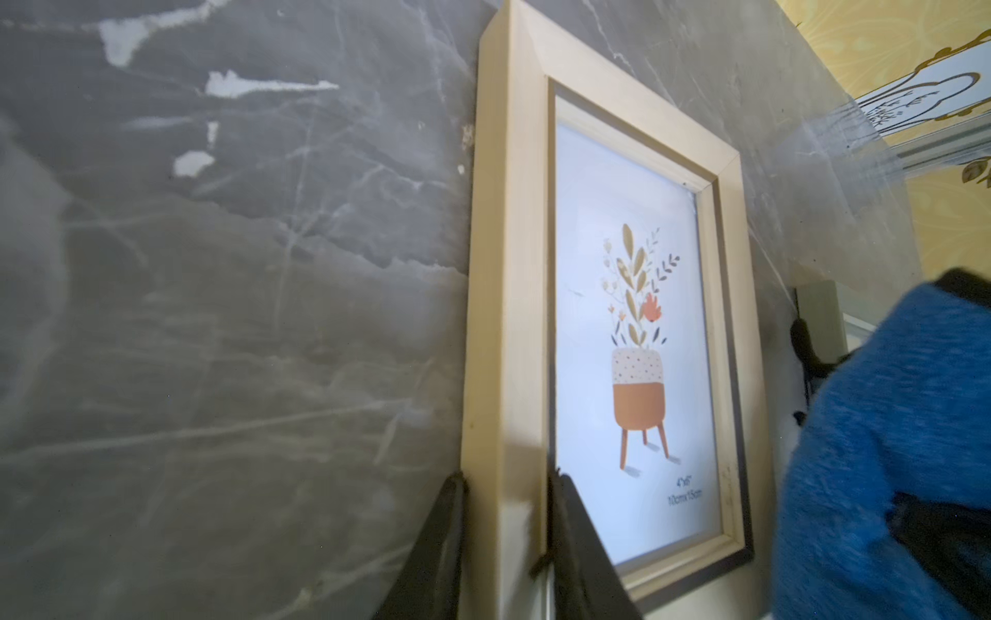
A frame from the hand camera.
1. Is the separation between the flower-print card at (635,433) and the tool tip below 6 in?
yes
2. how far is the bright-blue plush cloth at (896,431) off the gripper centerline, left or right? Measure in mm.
right 139
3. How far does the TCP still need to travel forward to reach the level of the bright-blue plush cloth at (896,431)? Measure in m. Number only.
0.026
